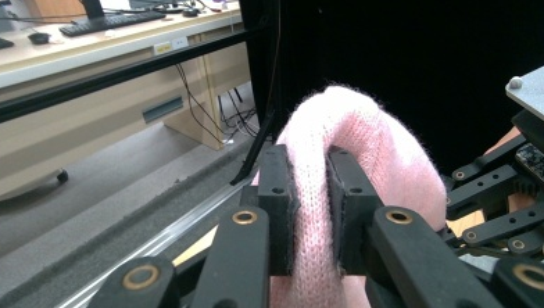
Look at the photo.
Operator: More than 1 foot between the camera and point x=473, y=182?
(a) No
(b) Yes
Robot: a
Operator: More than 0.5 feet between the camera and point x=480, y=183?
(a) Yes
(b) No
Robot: a
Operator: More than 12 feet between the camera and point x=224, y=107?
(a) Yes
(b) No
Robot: b
